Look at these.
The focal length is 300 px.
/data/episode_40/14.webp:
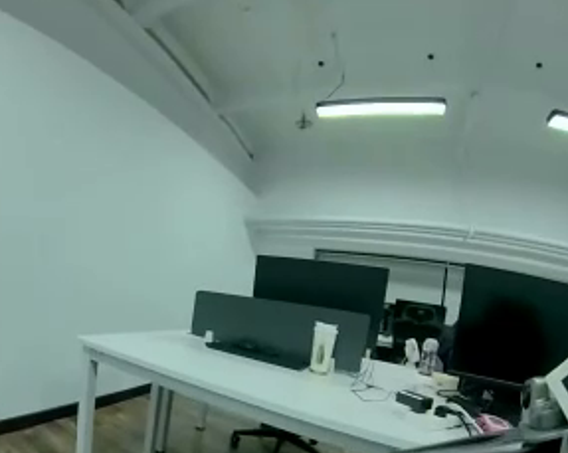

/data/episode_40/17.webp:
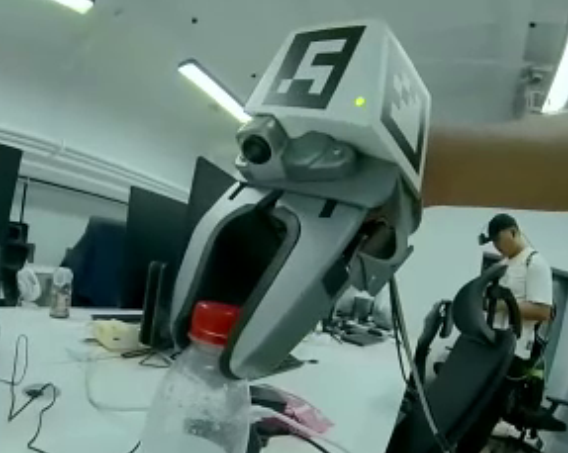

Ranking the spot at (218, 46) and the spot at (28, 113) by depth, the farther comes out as the spot at (218, 46).
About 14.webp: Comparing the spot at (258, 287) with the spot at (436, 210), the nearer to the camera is the spot at (258, 287).
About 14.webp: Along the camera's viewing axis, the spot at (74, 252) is 156 cm out.
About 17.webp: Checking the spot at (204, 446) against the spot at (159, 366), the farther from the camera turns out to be the spot at (159, 366).
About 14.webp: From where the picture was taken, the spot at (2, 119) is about 118 cm away.
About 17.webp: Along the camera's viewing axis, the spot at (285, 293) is 15 cm out.
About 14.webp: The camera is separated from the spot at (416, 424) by 70 cm.
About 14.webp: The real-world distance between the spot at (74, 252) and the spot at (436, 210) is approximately 387 cm.
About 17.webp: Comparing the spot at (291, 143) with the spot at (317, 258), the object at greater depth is the spot at (291, 143).
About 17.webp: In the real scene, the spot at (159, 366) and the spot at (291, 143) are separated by 62 cm, point to point.
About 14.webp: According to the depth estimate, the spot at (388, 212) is 398 cm from the camera.
